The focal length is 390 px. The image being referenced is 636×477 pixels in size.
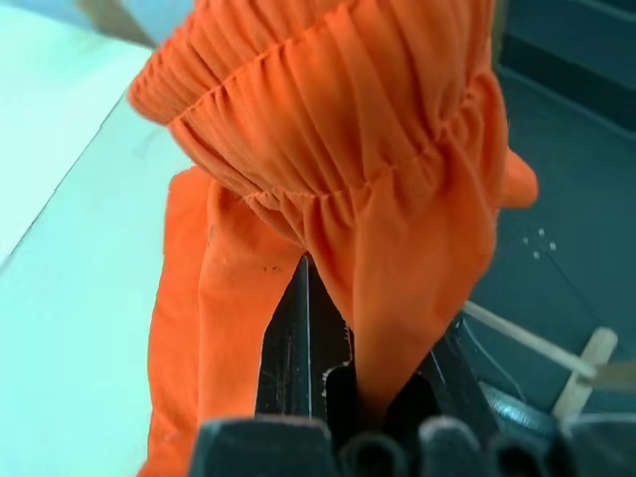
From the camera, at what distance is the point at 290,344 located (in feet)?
0.208

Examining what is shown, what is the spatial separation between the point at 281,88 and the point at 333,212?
21 millimetres

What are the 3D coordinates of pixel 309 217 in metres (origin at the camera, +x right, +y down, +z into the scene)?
(-0.001, -0.003, 0.067)

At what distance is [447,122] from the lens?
0.062 metres

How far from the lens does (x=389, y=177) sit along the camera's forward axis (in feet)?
0.200

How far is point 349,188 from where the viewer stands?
0.063 metres

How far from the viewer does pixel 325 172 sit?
6.3 centimetres

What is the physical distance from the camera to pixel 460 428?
0.051 m

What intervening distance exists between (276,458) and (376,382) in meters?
0.022

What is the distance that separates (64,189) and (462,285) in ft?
1.698

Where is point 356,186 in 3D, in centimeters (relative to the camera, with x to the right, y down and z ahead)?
(0.7, -0.8, 6.3)

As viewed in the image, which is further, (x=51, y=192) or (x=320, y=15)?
(x=51, y=192)

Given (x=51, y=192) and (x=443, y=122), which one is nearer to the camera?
(x=443, y=122)

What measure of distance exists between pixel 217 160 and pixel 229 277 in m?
0.054

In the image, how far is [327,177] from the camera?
64mm

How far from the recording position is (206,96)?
0.070 meters

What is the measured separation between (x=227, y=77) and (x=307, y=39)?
0.016 metres

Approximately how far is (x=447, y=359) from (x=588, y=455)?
0.066 feet

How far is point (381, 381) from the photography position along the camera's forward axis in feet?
0.199

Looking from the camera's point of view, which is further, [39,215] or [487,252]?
[39,215]

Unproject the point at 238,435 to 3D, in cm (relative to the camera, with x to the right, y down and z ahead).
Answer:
(-0.9, 2.3, 4.6)
